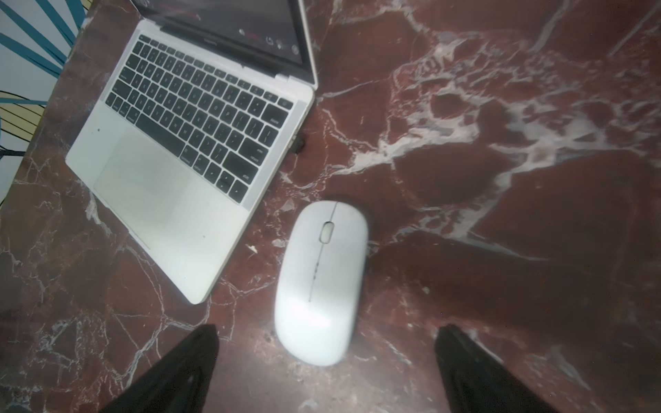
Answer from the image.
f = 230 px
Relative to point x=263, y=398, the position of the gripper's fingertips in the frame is higher.
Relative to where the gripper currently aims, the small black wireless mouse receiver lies 2.5 cm to the left and 4.1 cm up.
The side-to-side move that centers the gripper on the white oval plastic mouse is 0.3 cm to the left.
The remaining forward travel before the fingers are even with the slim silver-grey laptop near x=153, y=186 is 17.3 cm.
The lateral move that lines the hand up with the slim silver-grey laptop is 19.1 cm to the left.
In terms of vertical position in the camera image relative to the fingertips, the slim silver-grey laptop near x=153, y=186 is further up.
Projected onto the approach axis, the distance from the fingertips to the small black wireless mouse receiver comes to 14.2 cm.
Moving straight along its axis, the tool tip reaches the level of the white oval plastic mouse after 5.8 cm.
